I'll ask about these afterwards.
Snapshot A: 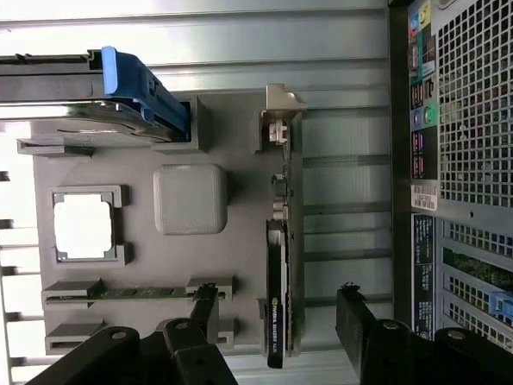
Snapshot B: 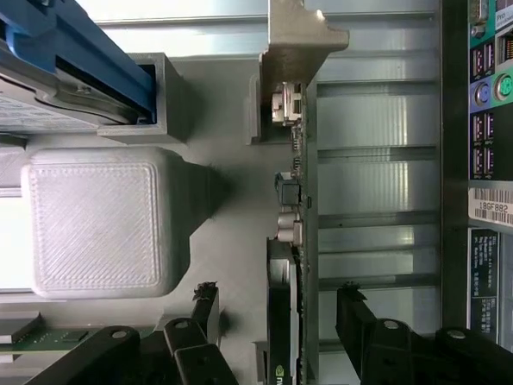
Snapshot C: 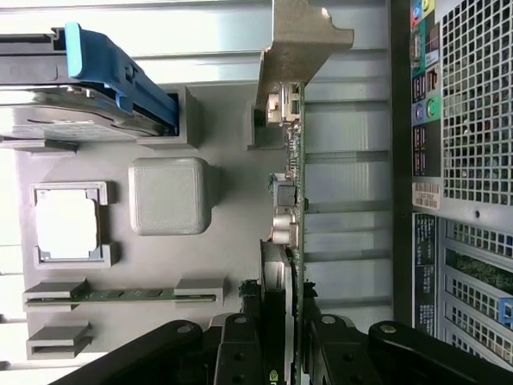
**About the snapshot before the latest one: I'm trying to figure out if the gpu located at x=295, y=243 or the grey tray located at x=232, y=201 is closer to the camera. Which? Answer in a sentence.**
The gpu is closer.

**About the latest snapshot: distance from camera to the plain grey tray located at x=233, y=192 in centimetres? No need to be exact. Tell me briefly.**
26 centimeters or so.

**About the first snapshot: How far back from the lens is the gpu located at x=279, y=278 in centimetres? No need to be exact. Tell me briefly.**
20 centimeters.

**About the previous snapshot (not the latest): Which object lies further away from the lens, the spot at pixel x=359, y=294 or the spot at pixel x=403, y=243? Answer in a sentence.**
I think the spot at pixel x=403, y=243.

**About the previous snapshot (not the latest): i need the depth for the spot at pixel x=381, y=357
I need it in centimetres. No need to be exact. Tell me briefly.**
Estimated at 8 centimeters.

